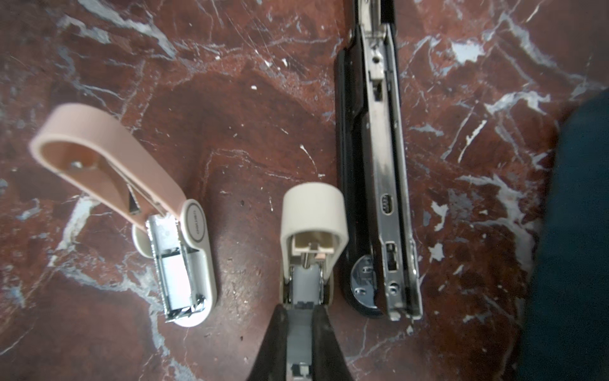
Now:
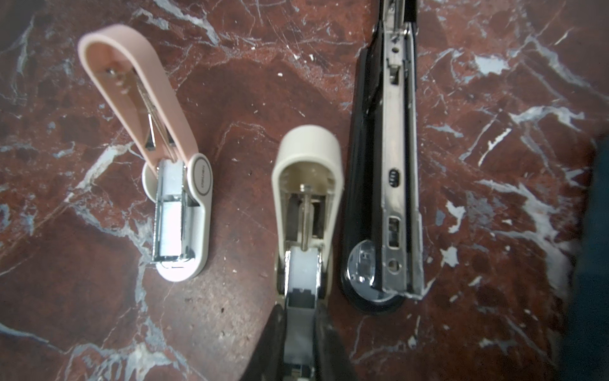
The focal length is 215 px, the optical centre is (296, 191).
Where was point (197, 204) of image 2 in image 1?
[196, 250]
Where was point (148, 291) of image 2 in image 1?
[166, 336]
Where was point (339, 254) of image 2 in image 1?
[341, 267]
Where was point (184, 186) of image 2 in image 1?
[180, 240]
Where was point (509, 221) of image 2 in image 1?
[485, 211]
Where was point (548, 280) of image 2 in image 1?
[516, 258]
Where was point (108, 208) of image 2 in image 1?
[101, 264]
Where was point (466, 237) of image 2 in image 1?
[450, 232]
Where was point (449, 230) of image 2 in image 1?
[435, 228]
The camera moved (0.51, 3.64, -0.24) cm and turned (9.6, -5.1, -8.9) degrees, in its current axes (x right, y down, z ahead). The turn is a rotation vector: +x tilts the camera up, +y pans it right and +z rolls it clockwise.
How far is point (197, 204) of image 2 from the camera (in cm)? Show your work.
Match in image 1: (196, 250)
Lens distortion: small
With the camera's turn undone = (196, 250) rotated by (-9.6, 5.1, 8.9) degrees = (203, 272)
Parallax in y = 272 - 204 = 68 px
Pixels from centre = 272 - 191 = 81 px
Depth = (focal length × move down - pixels from centre × move ahead) / parallax = (215 × 3.64 - 81 × (-0.24)) / 68 = (782.6 - (-19.44)) / 68 = 802.04 / 68 = 11.8 cm
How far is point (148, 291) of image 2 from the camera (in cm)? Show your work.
Match in image 1: (166, 336)
Lens distortion: small, but non-square pixels can throw off triangulation
Estimated depth ≈ 12.5 cm
